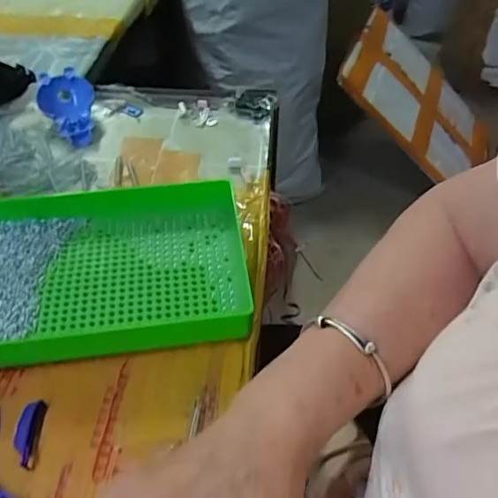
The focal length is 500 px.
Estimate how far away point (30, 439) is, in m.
0.315
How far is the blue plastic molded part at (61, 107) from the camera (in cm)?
54.1
